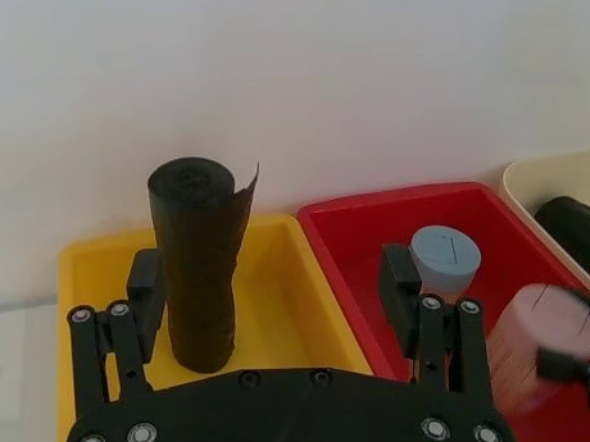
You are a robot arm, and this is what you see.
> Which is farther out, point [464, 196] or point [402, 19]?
point [464, 196]
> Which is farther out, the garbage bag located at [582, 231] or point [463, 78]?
the garbage bag located at [582, 231]
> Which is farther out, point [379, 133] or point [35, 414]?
point [379, 133]
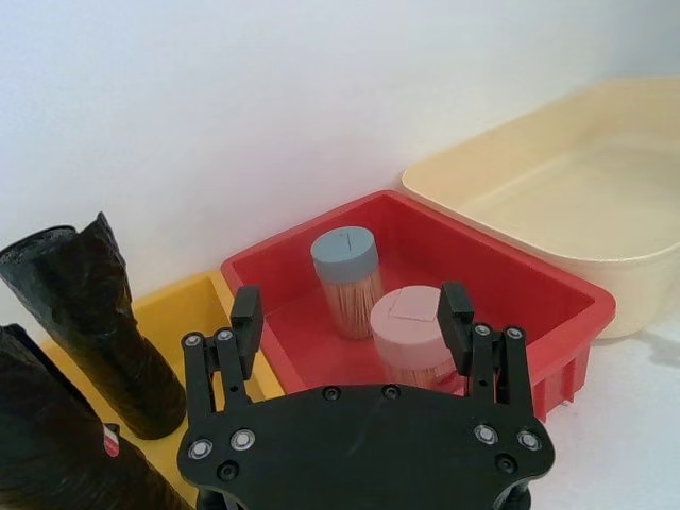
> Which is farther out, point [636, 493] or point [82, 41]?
point [82, 41]
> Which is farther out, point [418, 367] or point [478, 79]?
point [478, 79]
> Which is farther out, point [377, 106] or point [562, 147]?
point [562, 147]
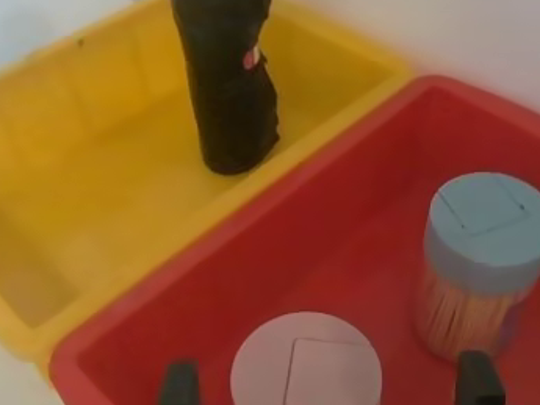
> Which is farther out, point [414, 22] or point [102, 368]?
point [414, 22]
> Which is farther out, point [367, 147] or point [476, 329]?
point [367, 147]
